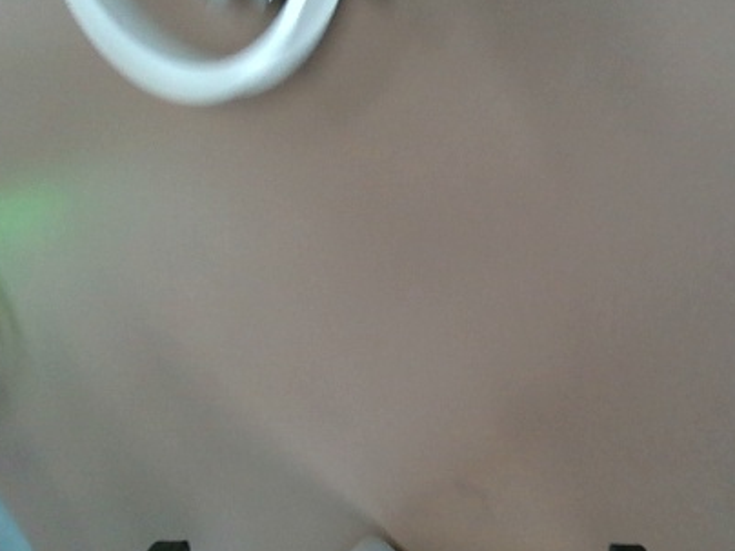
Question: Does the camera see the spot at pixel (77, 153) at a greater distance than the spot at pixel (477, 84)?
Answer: yes

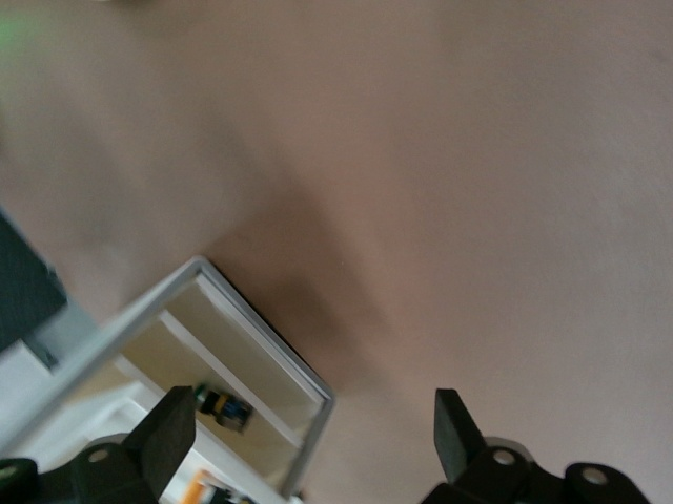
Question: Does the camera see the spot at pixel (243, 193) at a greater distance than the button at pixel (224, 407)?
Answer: no

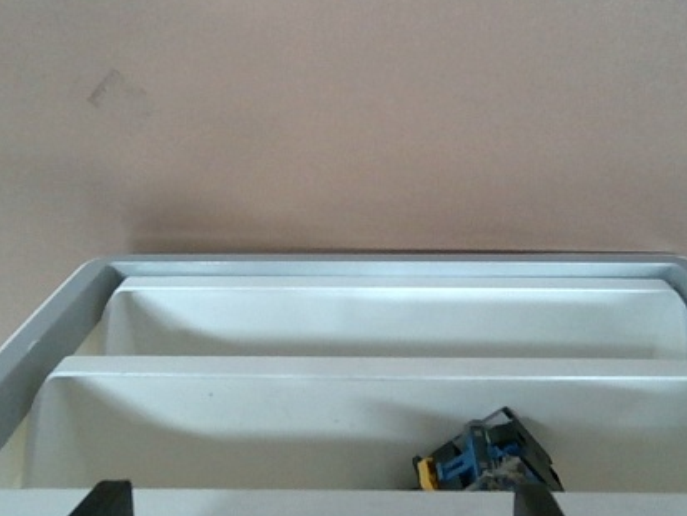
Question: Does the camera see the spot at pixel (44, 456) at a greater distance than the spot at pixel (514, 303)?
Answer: no

